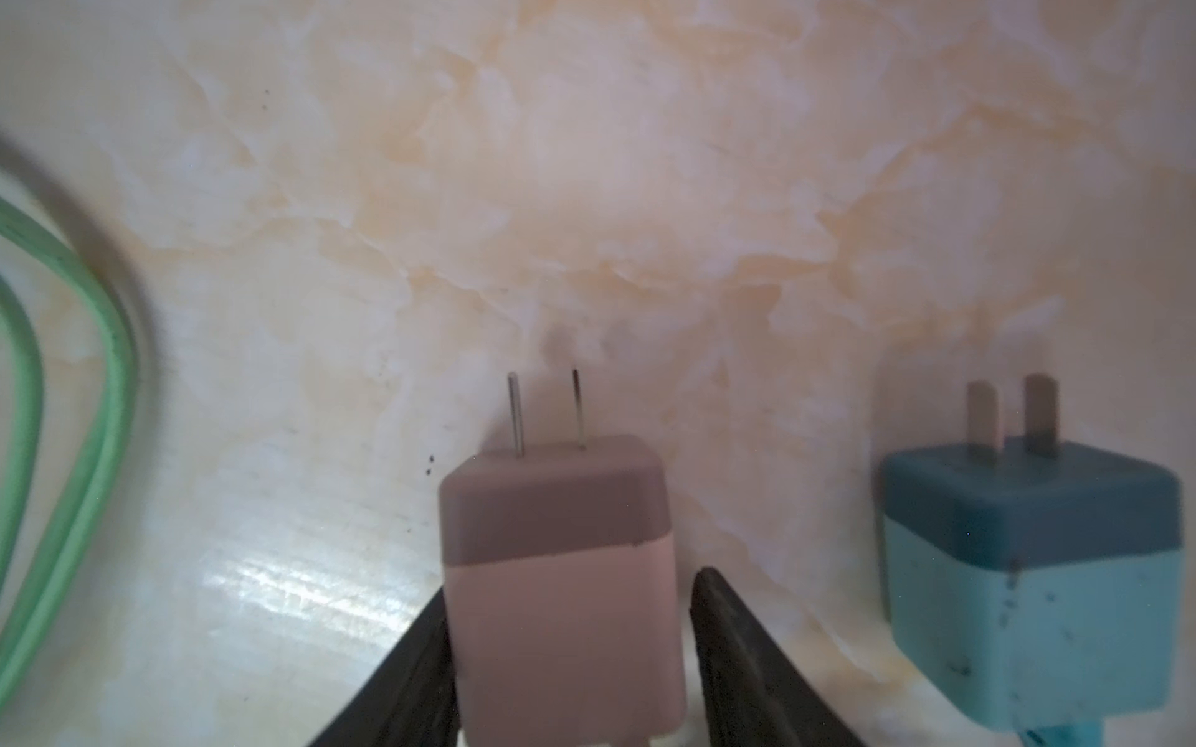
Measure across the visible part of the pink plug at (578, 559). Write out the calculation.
Actual size: about 4.0 cm
Edges: (442, 569), (674, 553)
Apparent size = sqrt((674 - 442)^2 + (569 - 553)^2) = 233 px
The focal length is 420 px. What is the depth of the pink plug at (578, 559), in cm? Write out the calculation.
Distance = focal length * actual size / apparent size = 420 * 4.0 / 233 = 7.2 cm
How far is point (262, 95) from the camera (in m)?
0.09
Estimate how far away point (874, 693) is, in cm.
10.5
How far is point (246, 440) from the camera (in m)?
0.10
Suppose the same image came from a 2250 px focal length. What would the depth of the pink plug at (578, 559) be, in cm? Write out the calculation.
Distance = focal length * actual size / apparent size = 2250 * 4.0 / 233 = 38.6 cm
